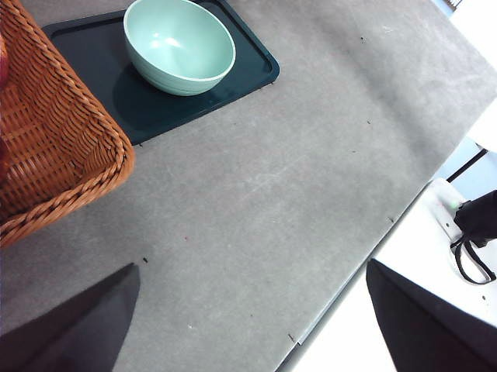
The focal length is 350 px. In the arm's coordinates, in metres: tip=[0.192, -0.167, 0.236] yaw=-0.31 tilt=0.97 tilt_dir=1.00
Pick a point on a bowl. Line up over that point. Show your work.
Bowl: at (180, 45)
Where the gripper would land: (166, 352)
Error right in the image ≈ -0.031 m, after correcting for the viewing angle (in raw pixels, the point is right of the landing spot)
Error up in the image ≈ 0.343 m
Image right, in the arm's axes = (cos(yaw), sin(yaw)) = (cos(-0.31), sin(-0.31)) = (0.952, -0.305)
Image up, in the arm's axes = (-sin(yaw), cos(yaw)) = (0.305, 0.952)
Move = error right × image right + error up × image up = -0.031 × (0.952, -0.305) + 0.343 × (0.305, 0.952) = (0.075, 0.336) m
New position = tip + move = (0.192, -0.167) + (0.075, 0.336) = (0.267, 0.169) m
Distance to move = √(0.075² + 0.336²) = 0.344 m
Lined up before moving (within 0.02 m)? 0.344 ≥ 0.02, so no
